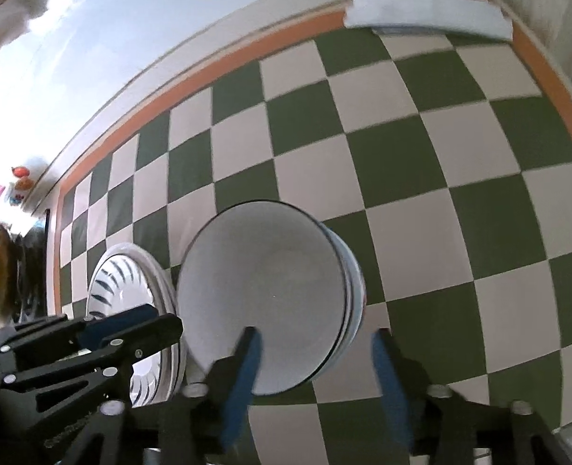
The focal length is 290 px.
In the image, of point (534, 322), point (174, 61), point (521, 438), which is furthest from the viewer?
point (174, 61)

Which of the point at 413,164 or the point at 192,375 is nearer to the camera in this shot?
the point at 413,164

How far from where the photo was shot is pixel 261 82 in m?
0.311

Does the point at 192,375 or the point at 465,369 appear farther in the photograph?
the point at 192,375

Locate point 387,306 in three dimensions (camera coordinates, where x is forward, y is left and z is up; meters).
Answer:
(0.209, -0.078, -0.056)

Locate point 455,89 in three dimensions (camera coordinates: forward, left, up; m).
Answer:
(0.218, -0.152, 0.140)

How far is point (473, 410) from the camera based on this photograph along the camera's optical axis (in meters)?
0.057

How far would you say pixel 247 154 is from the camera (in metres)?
0.294

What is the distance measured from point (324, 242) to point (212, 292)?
0.246 feet

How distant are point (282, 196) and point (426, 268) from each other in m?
0.139

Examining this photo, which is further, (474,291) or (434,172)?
(434,172)

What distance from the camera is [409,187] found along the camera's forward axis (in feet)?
0.722

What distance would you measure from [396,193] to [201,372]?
0.252 meters

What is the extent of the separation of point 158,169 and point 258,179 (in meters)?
0.160

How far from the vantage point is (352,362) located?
0.693ft

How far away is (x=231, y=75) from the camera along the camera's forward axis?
13.24 inches

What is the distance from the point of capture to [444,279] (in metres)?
0.195

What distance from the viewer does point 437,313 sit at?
0.192 m

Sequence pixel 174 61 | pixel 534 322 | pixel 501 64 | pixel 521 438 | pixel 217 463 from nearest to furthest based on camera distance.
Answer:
1. pixel 521 438
2. pixel 534 322
3. pixel 501 64
4. pixel 217 463
5. pixel 174 61

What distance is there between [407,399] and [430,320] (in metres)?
0.149

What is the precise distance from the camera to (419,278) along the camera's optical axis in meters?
0.204

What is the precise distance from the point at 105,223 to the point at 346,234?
36.1 centimetres

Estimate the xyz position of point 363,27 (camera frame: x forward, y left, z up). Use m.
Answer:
(0.274, -0.080, 0.244)
